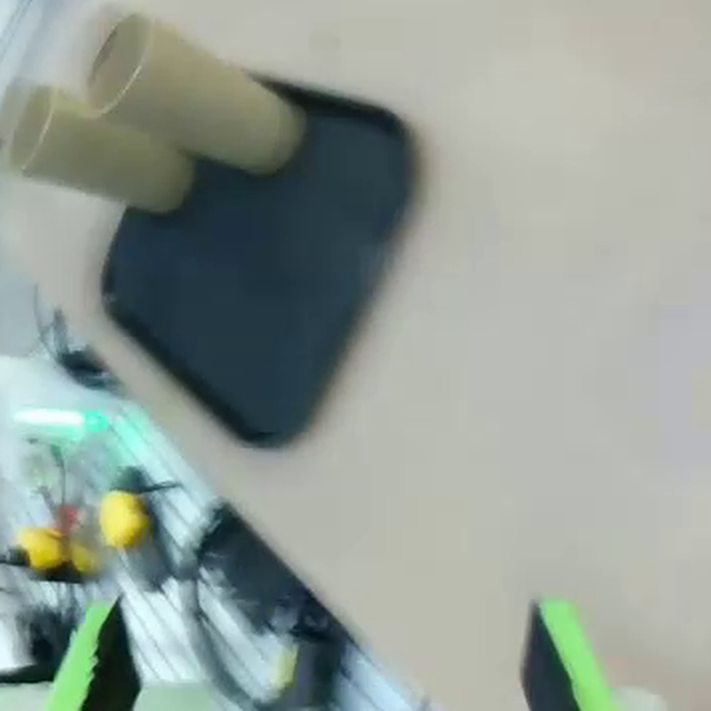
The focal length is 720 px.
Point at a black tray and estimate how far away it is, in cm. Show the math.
Location: (243, 289)
Edge pixels: (183, 385), (328, 95)
Size in pixels = √((328 − 183)² + (385 − 95)²) = 324 px
Physical size ≈ 26.2 cm
Depth = focal length × physical size ÷ size in pixels = 720 × 26.2 ÷ 324 = 58.2 cm
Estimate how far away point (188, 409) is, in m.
0.593
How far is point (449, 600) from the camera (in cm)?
40.6
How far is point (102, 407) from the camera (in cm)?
94.9
